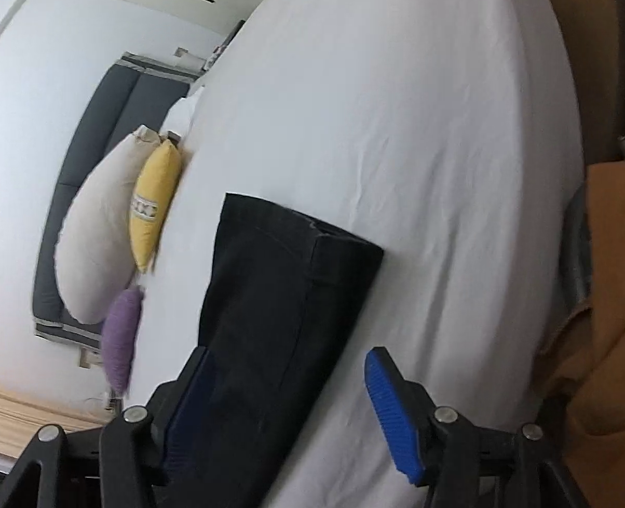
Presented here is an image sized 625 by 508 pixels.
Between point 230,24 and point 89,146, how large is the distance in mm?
1635

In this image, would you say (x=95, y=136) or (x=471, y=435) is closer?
(x=471, y=435)

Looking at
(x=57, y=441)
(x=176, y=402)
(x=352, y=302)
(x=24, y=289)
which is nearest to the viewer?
(x=57, y=441)

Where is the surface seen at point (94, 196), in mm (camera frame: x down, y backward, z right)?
(-208, -902, -753)

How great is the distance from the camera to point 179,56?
1985 mm

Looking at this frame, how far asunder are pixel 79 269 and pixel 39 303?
117.1 centimetres

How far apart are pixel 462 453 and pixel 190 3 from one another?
2.977m

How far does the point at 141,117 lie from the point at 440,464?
2.358 m

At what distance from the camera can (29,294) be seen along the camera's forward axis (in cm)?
155.5

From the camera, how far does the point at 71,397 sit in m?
1.761

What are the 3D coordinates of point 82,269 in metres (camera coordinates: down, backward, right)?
(0.057, -1.001, -0.893)

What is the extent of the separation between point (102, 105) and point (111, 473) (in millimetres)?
2413

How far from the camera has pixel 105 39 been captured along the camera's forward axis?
162.5 centimetres

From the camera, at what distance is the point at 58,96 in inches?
59.39

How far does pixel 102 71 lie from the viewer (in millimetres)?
1668

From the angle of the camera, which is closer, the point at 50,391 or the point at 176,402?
the point at 176,402

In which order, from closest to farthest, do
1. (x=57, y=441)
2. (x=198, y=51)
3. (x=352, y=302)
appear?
(x=57, y=441) < (x=352, y=302) < (x=198, y=51)

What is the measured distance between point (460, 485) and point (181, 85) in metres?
2.471

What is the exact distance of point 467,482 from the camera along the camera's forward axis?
0.050 m

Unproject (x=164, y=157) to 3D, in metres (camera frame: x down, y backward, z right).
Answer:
(-0.245, -0.705, -0.366)

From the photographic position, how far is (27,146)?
144.1 cm

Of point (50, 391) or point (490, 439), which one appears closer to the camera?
point (490, 439)

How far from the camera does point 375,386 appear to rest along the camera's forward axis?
3.95 inches
